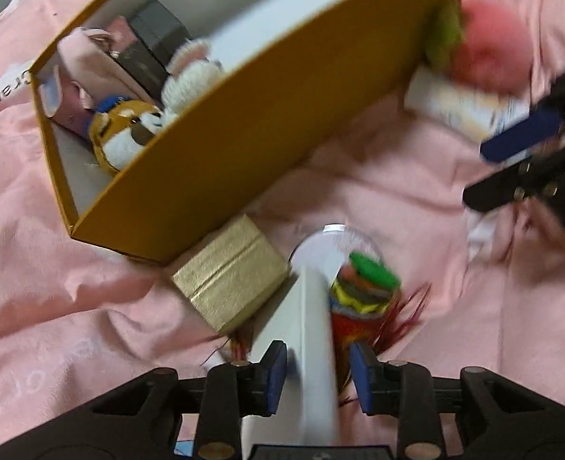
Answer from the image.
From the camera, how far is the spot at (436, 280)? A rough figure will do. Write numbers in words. twenty-three centimetres
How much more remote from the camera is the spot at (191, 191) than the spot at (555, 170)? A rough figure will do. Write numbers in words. ten centimetres
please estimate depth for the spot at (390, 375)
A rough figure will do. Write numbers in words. ten centimetres
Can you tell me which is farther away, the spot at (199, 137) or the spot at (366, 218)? the spot at (366, 218)
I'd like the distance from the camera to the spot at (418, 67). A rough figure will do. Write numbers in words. twenty-five centimetres
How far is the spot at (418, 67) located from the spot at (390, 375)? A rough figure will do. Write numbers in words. twenty-five centimetres
